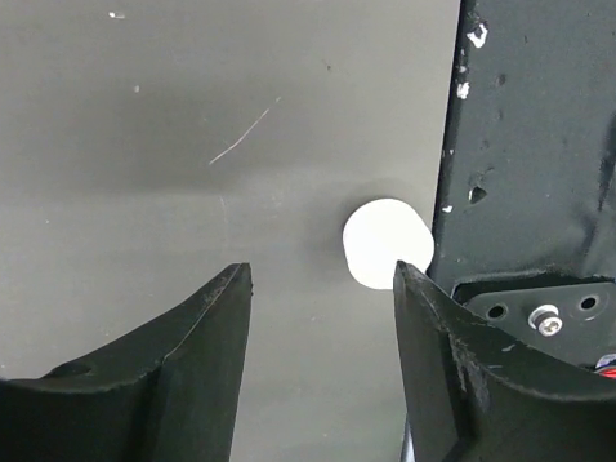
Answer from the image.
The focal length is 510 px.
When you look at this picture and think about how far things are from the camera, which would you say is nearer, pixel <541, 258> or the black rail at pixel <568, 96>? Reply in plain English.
The black rail at pixel <568, 96>, I think.
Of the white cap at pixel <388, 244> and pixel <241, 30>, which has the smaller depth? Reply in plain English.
The closer one is pixel <241, 30>.
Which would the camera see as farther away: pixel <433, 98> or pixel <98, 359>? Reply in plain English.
It would be pixel <433, 98>.
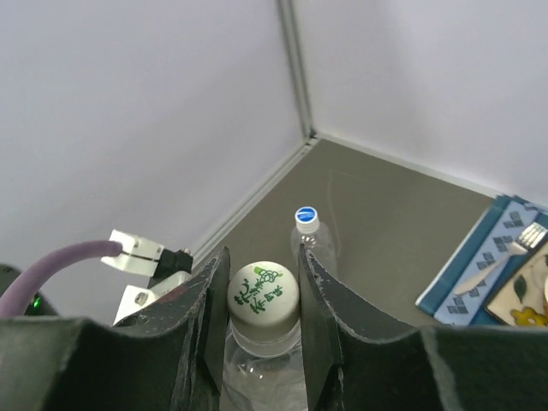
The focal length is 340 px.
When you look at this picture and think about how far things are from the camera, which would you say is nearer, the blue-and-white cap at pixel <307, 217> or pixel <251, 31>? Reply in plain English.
The blue-and-white cap at pixel <307, 217>, I think.
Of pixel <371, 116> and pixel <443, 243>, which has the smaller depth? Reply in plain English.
The closer one is pixel <443, 243>.
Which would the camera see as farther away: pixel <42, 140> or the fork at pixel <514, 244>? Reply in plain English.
It would be the fork at pixel <514, 244>.
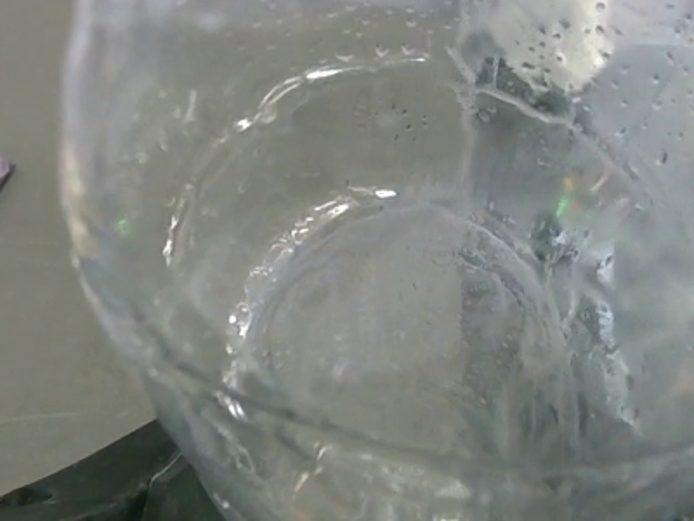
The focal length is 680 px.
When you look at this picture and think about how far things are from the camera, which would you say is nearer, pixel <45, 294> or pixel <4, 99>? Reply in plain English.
Pixel <45, 294>, I think.
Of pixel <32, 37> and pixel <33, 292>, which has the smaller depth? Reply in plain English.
The closer one is pixel <33, 292>.
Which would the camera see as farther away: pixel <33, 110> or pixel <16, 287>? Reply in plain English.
It would be pixel <33, 110>.
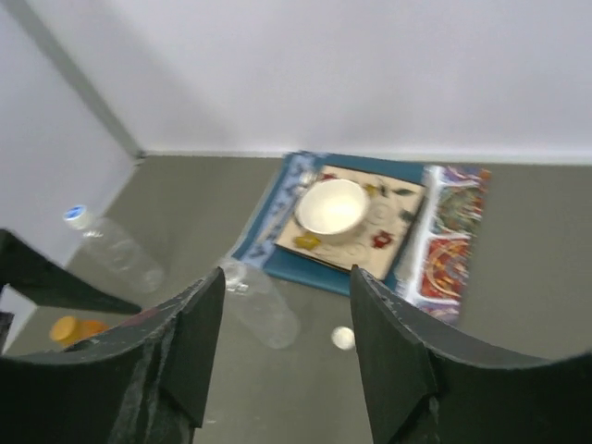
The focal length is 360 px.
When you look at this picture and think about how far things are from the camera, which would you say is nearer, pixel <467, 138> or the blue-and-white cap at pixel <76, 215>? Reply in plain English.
The blue-and-white cap at pixel <76, 215>, I think.
